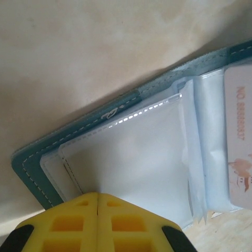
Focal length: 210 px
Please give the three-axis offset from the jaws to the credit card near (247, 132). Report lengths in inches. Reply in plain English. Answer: The move that takes the tool tip to the credit card near (247, 132), in its own frame, is 2.4 in right, 1.3 in up and 0.2 in forward.
